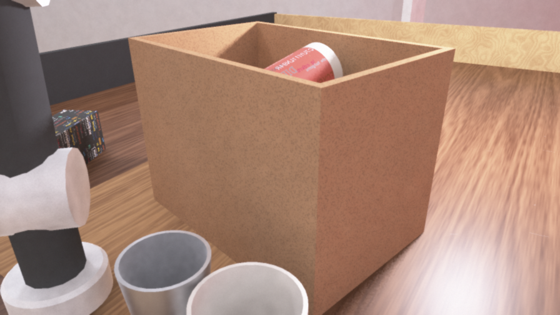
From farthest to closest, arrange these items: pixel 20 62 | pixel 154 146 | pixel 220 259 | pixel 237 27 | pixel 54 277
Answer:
pixel 237 27, pixel 154 146, pixel 220 259, pixel 54 277, pixel 20 62

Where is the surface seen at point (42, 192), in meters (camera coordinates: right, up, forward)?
(-0.189, -0.028, 0.325)

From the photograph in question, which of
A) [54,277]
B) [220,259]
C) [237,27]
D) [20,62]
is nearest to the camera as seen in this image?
[20,62]

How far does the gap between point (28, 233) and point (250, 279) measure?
19.2 cm

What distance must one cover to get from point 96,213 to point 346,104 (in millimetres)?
392

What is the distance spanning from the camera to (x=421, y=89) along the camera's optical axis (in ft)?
1.254

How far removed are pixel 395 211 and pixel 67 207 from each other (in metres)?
0.307

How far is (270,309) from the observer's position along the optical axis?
0.326m

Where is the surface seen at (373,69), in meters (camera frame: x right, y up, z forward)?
(0.075, 0.071, 0.330)

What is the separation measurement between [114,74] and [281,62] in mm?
789

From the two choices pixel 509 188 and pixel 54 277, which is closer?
pixel 54 277

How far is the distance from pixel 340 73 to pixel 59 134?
42.4cm

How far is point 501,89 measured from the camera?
1.048m

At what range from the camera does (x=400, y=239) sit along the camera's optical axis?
457 millimetres

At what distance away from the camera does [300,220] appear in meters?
0.343

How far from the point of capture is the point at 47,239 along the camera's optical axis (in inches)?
13.83

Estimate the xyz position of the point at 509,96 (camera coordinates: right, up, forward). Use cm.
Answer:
(55.6, 14.8, 99.5)

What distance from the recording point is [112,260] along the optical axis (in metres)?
0.457

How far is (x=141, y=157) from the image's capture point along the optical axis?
2.293 feet

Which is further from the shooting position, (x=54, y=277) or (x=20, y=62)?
(x=54, y=277)

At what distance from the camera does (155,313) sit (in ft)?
0.948

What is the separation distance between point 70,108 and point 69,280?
2.205ft

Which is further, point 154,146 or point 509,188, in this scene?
point 509,188
